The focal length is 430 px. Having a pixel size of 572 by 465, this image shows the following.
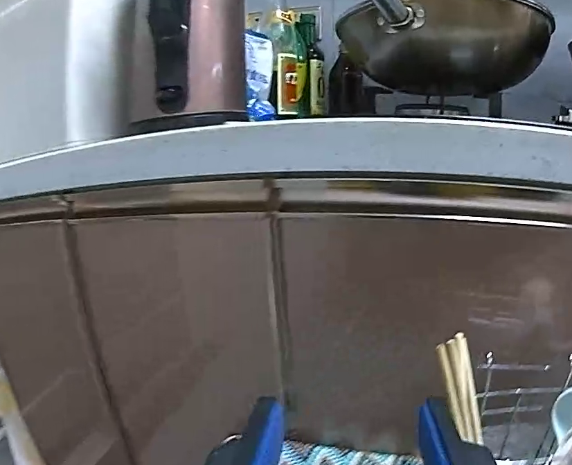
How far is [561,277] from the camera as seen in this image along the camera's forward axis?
0.32m

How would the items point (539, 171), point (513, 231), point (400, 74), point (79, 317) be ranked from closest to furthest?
point (539, 171)
point (513, 231)
point (79, 317)
point (400, 74)

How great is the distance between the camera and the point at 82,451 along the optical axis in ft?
1.90

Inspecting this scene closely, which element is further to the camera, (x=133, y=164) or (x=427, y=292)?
(x=133, y=164)

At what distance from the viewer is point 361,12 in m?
0.50

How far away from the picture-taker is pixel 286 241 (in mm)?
389

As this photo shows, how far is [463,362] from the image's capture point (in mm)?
280

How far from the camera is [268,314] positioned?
41.4cm

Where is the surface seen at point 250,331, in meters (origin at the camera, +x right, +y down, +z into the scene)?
(-0.038, 0.100, 0.425)

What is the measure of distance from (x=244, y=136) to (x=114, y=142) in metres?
0.15

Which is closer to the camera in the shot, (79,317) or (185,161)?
(185,161)

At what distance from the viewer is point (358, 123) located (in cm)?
33.8

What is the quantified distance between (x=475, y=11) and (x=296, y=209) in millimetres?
338

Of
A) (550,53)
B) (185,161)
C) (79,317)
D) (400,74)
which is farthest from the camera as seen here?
(550,53)

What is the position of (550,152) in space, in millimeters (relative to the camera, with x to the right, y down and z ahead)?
(210, -73, 294)

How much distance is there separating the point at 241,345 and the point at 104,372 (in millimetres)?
221

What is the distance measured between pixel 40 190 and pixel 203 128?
0.24 meters

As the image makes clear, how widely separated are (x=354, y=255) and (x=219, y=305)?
151 mm

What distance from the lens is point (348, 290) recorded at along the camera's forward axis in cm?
38.3

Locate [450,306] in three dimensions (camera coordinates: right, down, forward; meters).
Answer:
(0.147, 0.065, 0.357)

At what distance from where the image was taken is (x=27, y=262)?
503mm

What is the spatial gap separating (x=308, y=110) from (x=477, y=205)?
54.3cm

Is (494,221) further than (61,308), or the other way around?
(61,308)
